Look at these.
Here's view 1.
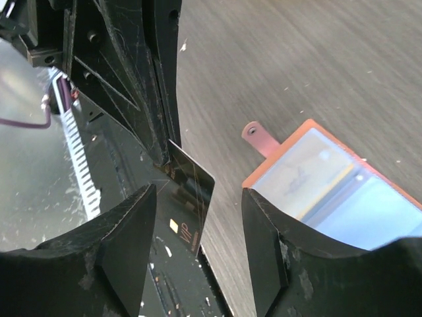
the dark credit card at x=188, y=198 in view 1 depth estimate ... 17.3 cm
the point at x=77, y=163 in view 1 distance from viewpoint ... 42.1 cm
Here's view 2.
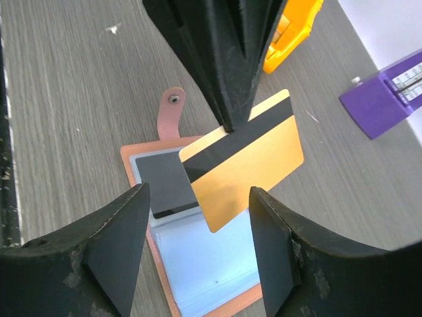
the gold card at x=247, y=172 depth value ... 16.3 cm
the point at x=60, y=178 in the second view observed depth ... 20.8 cm
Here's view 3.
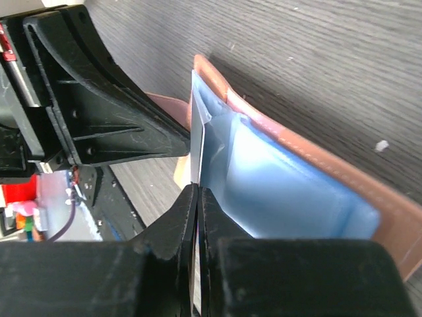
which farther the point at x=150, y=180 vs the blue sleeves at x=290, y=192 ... the point at x=150, y=180
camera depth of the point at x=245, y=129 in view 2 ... 16.0 cm
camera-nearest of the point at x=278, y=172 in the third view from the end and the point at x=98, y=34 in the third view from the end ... the point at x=98, y=34 in the third view from the end
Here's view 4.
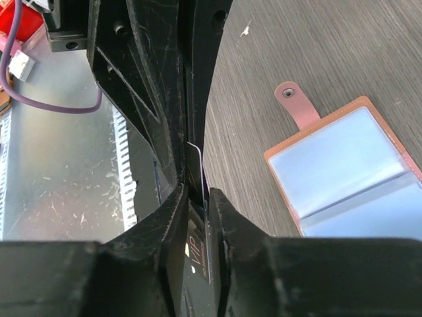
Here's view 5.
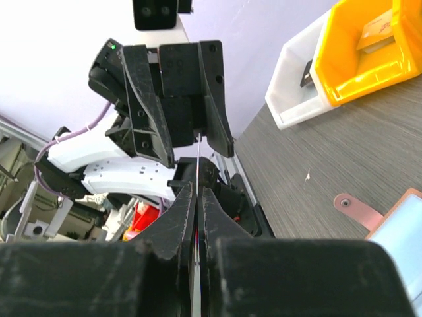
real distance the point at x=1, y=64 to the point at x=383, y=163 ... 80.0 cm
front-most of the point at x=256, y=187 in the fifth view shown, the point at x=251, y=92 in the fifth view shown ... the point at x=256, y=187 in the fifth view shown
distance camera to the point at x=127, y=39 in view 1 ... 13.2 cm
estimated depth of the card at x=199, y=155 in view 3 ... 16.5 cm
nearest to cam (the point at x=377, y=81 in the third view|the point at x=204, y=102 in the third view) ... the point at x=377, y=81 in the third view
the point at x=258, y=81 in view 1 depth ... 34.7 cm
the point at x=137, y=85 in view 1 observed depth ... 14.4 cm
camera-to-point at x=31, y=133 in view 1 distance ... 48.4 cm
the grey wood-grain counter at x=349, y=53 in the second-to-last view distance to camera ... 27.0 cm
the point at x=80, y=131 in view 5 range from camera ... 47.7 cm
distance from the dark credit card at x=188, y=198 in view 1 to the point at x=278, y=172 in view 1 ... 15.5 cm
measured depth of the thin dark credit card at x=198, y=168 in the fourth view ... 14.3 cm
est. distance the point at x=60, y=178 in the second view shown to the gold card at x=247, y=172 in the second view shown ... 14.0 cm
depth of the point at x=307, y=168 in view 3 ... 11.3 cm
